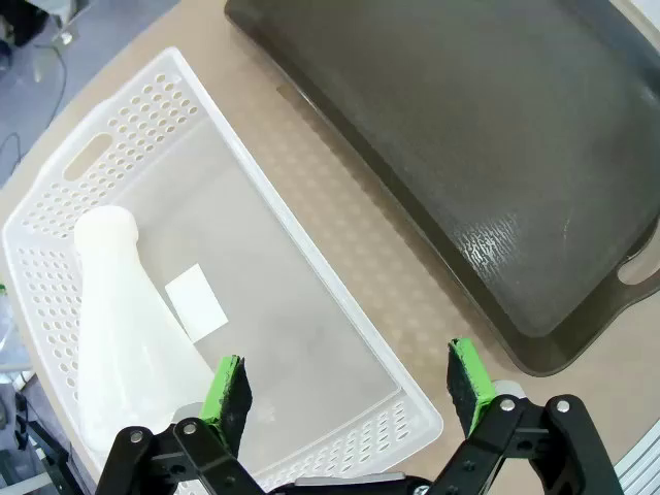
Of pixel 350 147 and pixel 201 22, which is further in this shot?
pixel 201 22

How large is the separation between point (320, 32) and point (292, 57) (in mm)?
34

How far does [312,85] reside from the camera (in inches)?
10.52

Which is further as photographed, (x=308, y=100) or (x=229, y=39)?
(x=229, y=39)

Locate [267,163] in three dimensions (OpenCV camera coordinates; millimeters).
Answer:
(-46, -67, 271)

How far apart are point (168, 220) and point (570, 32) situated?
387 millimetres

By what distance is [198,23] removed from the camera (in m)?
0.302

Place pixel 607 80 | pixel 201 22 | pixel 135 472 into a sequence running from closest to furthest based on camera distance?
pixel 135 472 → pixel 607 80 → pixel 201 22

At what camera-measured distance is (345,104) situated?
264 millimetres

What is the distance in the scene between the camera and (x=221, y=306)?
265 millimetres

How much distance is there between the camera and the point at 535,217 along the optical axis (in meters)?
0.235

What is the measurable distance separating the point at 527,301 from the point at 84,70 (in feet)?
6.694

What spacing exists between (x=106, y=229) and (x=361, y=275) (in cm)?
18.4

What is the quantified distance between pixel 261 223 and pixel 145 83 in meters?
0.133

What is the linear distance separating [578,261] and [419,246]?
4.69 inches

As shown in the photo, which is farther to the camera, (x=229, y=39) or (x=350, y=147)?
(x=229, y=39)

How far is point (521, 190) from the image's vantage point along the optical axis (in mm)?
238

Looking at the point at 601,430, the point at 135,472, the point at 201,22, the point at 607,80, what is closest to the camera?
the point at 135,472

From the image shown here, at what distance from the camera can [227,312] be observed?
26.4 cm

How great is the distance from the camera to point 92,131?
22.2cm

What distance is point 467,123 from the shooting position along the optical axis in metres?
0.249

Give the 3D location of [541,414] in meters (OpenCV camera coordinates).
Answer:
(0.062, 0.047, 0.090)

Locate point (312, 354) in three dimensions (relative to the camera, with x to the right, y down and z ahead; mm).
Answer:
(-11, 70, 252)
